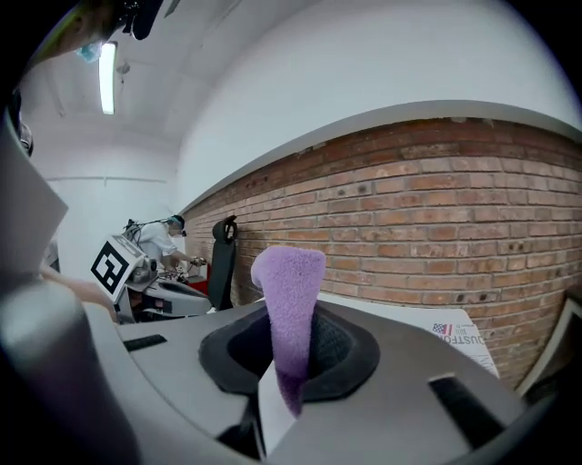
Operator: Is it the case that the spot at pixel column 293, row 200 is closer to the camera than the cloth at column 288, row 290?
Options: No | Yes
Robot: No
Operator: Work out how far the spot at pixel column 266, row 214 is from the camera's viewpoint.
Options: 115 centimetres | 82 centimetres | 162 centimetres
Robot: 82 centimetres
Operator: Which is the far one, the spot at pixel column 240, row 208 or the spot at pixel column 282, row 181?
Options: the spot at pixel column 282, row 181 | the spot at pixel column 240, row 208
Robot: the spot at pixel column 240, row 208
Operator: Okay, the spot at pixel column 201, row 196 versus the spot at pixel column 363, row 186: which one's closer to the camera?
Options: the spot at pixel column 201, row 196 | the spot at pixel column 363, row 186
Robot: the spot at pixel column 363, row 186
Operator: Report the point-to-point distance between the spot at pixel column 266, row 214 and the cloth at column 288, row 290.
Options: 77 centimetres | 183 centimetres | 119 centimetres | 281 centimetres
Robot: 77 centimetres
